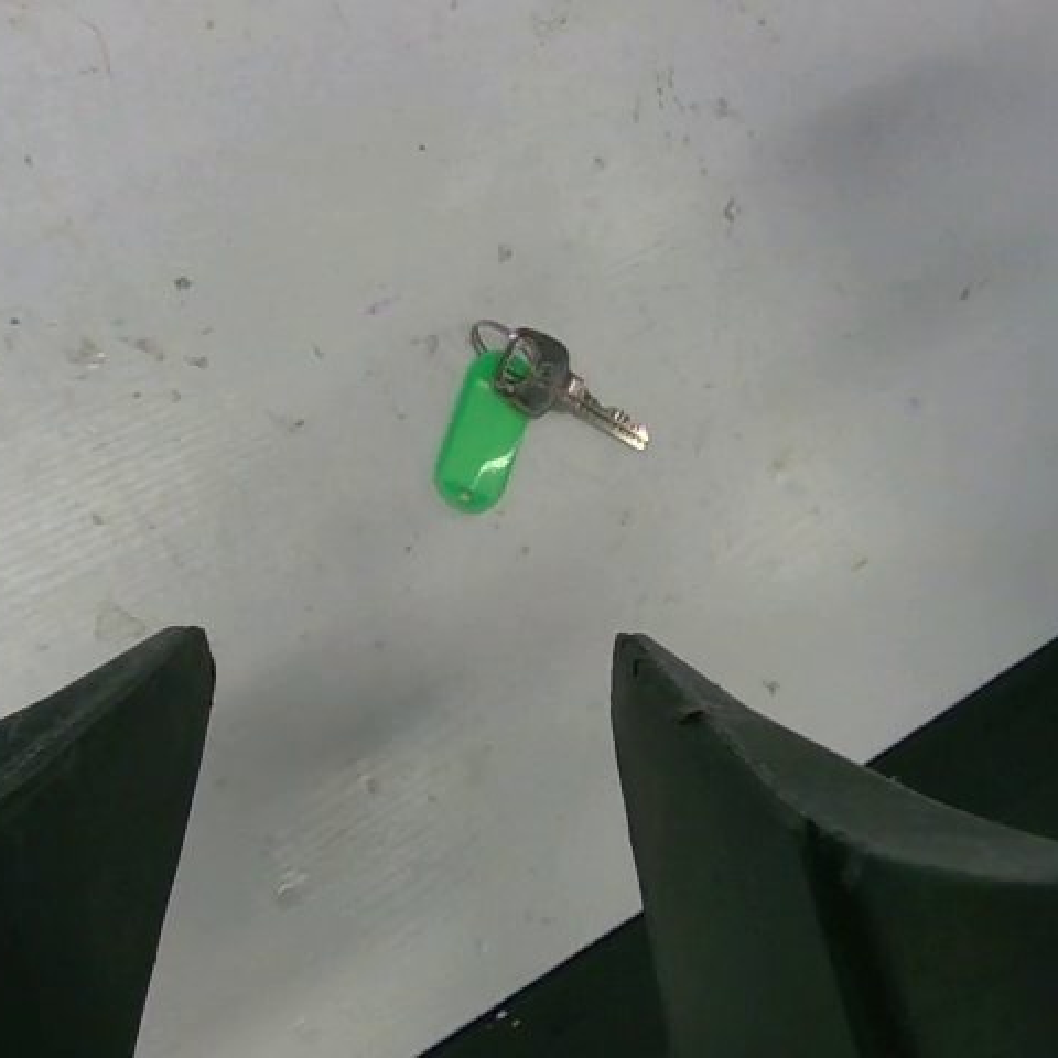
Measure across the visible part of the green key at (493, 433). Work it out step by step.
Actual size ≈ 2.1 cm
Edge pixels: (452, 420), (519, 442)
Apparent size = √((519 − 452)² + (442 − 420)²) = 71 px
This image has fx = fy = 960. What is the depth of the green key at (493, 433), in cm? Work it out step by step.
Depth = focal length × actual size / apparent size = 960 × 2.1 / 71 = 28.4 cm
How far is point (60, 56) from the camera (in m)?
0.260
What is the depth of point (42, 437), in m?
0.253
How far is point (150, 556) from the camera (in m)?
0.257
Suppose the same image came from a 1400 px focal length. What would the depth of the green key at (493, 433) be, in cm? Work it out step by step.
Depth = focal length × actual size / apparent size = 1400 × 2.1 / 71 = 41.4 cm
